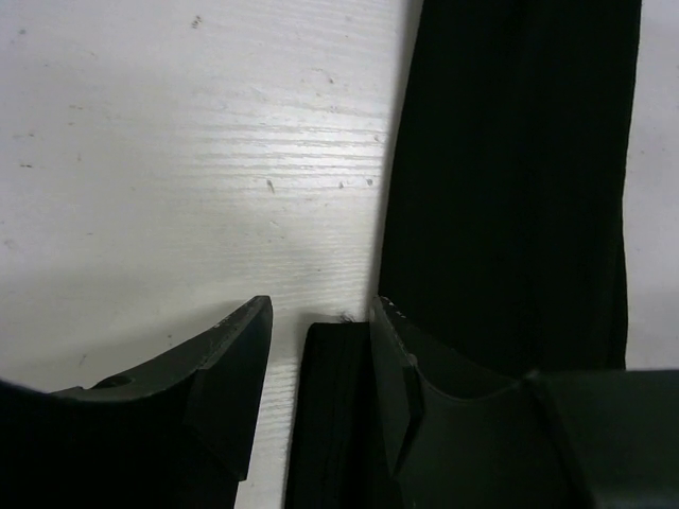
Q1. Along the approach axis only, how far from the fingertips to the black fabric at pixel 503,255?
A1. 4.8 centimeters

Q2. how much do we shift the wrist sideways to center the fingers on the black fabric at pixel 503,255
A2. 8.9 centimeters right

